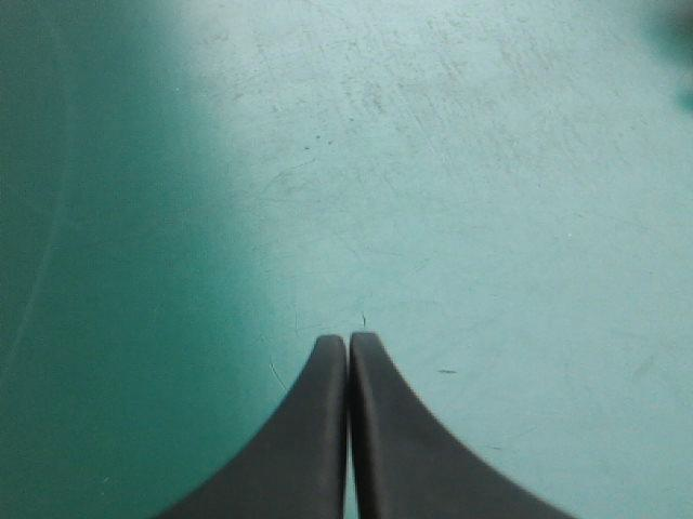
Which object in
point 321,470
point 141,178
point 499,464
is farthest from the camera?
point 141,178

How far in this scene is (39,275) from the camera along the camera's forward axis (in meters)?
0.313

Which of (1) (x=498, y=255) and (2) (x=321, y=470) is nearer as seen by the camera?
(2) (x=321, y=470)

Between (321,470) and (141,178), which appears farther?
(141,178)

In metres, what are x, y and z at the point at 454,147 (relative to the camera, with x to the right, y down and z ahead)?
(0.078, -0.060, 0.375)

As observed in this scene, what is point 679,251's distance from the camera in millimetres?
325

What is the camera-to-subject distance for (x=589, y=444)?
0.260 meters

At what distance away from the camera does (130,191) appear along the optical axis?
1.150ft

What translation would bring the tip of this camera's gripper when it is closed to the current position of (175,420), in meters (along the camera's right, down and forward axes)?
(-0.083, 0.061, 0.145)

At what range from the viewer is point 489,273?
31.5cm

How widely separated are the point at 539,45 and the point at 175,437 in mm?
396

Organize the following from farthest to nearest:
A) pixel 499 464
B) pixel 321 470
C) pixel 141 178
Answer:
1. pixel 141 178
2. pixel 499 464
3. pixel 321 470

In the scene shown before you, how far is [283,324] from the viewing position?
29.5 cm

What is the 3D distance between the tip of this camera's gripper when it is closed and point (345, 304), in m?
0.183

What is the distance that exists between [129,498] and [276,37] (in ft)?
1.158

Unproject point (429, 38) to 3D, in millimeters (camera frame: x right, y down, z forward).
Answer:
(73, -163, 449)

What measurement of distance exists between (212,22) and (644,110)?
351 millimetres

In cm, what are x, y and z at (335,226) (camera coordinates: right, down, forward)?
(-0.4, -0.4, 33.5)

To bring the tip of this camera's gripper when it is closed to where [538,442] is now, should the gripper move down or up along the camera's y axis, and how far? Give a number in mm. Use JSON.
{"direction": "down", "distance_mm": 70}

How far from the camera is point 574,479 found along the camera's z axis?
251 millimetres

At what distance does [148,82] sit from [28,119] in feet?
0.288

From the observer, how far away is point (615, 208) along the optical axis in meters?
0.344

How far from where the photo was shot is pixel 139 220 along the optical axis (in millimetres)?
337

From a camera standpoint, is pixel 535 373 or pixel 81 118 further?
pixel 81 118

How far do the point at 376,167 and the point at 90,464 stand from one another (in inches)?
9.30

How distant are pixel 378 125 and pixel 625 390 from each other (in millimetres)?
227

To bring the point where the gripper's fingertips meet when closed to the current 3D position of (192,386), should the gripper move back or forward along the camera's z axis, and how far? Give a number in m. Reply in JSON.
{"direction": "forward", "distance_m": 0.155}
